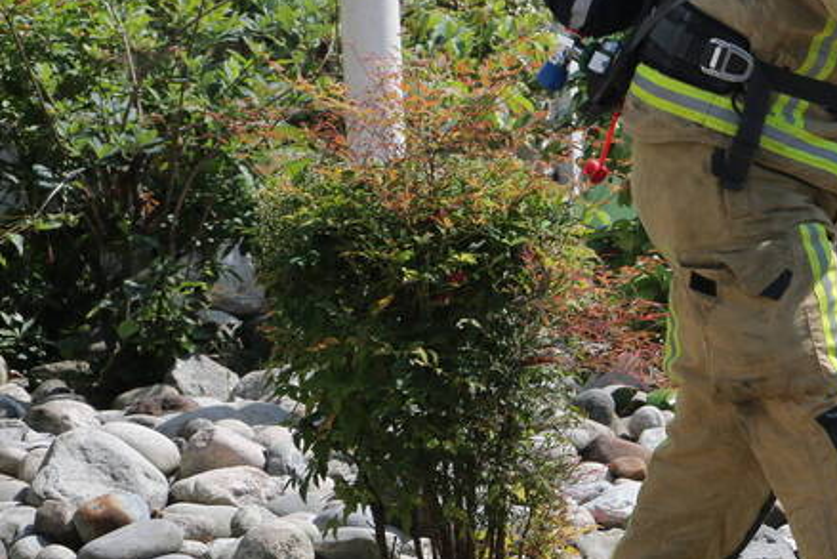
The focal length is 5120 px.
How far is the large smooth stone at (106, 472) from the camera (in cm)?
1200.0
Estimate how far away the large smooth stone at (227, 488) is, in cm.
1210.9
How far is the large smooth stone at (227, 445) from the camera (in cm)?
1256.2
